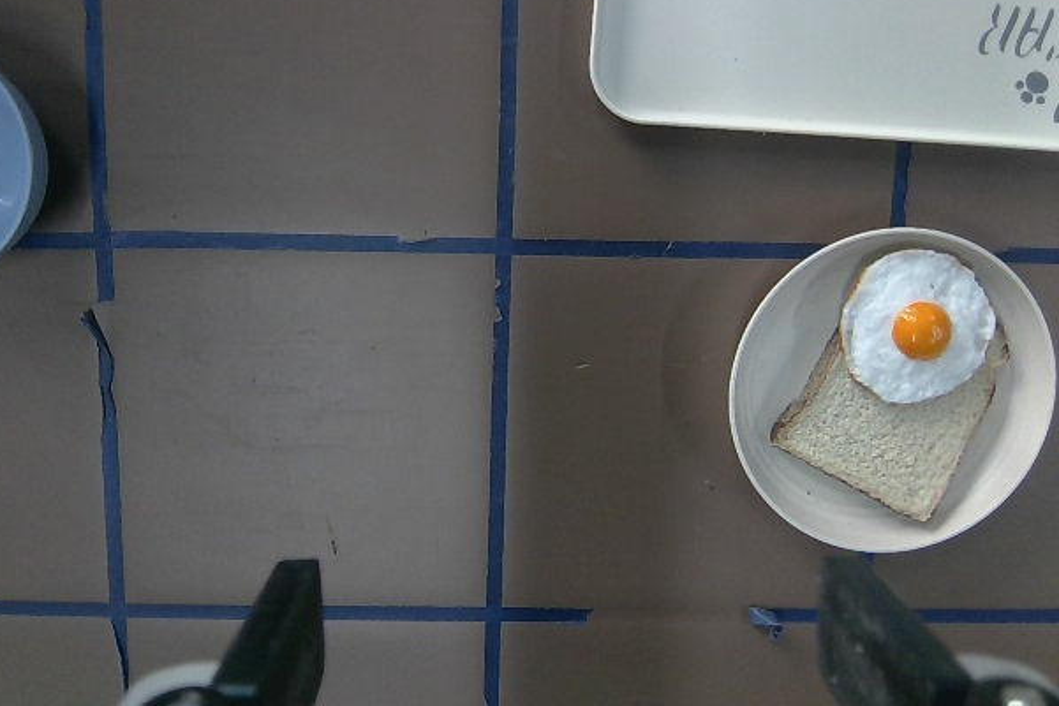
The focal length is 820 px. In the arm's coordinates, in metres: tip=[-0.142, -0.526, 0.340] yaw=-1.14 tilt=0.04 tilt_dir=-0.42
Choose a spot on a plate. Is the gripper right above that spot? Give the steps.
Plate: at (769, 372)
Spot straight below the gripper: (507, 332)
Error right in the picture ≈ 0.159 m
Error up in the picture ≈ -0.028 m
Picture right, in the arm's axes = (cos(yaw), sin(yaw)) = (cos(-1.14), sin(-1.14)) = (0.418, -0.909)
Picture up, in the arm's axes = (-sin(yaw), cos(yaw)) = (0.909, 0.418)
Move = error right × picture right + error up × picture up = 0.159 × (0.418, -0.909) + (-0.028) × (0.909, 0.418) = (0.041, -0.156) m
Goal = tip + move = (-0.142, -0.526) + (0.041, -0.156) = (-0.101, -0.682) m
Length of the move = √(0.041² + (-0.156)²) = 0.161 m
Lined up (within 0.02 m)? 0.161 ≥ 0.02, so no
